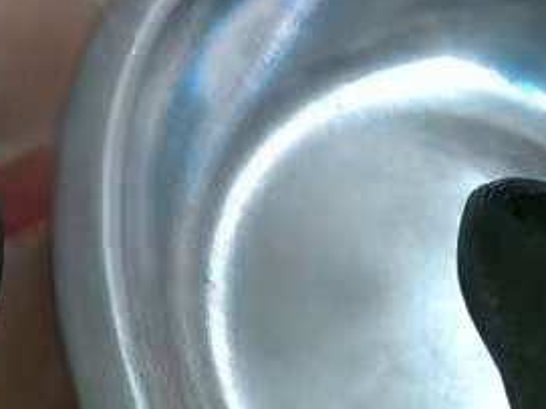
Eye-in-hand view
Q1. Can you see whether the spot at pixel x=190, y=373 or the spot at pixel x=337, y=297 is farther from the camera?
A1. spot at pixel x=337, y=297

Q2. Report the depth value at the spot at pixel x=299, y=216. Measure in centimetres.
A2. 16.5

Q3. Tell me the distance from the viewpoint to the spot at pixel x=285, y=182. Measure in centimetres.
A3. 16.6

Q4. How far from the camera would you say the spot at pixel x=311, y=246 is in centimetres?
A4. 16.3

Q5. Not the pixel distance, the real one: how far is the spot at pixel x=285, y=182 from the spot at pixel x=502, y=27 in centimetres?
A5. 6.0

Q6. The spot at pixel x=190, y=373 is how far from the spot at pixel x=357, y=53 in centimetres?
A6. 7.6

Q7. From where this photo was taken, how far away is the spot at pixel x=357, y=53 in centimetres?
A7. 17.2

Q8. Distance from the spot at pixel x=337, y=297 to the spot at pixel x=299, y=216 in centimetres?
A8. 1.7

